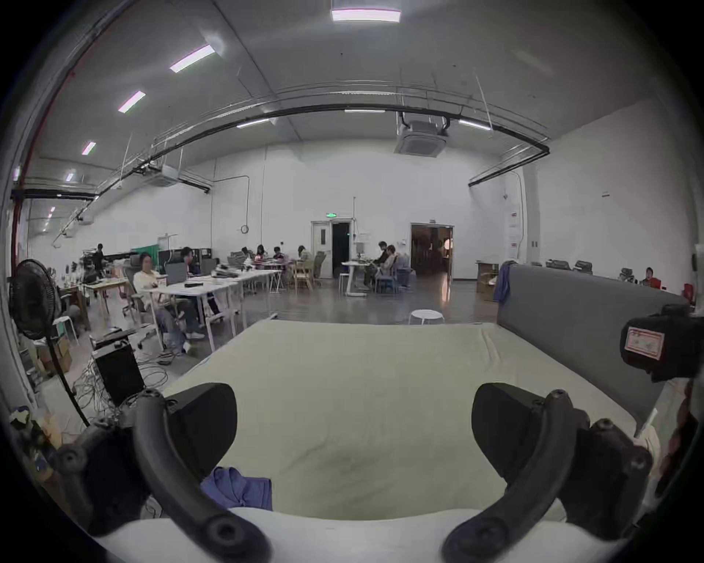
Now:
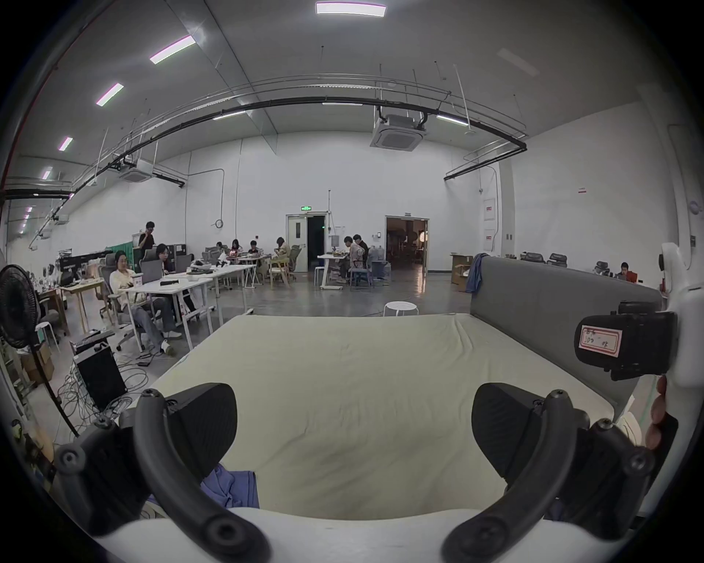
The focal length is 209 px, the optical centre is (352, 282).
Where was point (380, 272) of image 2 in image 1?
[405, 280]
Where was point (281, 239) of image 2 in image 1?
[301, 246]
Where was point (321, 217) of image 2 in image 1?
[346, 224]
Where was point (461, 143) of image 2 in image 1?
[485, 148]
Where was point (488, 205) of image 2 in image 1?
[513, 212]
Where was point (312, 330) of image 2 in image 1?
[337, 336]
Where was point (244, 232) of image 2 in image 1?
[269, 238]
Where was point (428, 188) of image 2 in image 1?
[452, 195]
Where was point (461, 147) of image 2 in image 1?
[485, 152]
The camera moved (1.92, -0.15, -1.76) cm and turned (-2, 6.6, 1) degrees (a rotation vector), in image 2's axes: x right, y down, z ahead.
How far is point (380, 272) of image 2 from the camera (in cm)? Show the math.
Match in image 1: (405, 280)
Lens distortion: small
With the camera's turn undone = (405, 280) rotated by (2, -6.6, -1) degrees = (380, 272)
Parallax in x = 380 - 380 = 0 px, too small to triangulate
Estimated depth ≈ 631.2 cm
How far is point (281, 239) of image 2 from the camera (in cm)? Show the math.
Match in image 1: (301, 246)
Lens distortion: small
With the camera's turn undone = (301, 246) rotated by (2, -6.6, -1) degrees = (273, 238)
Parallax in x = 273 - 281 = -8 px, too small to triangulate
Estimated depth ≈ 553.4 cm
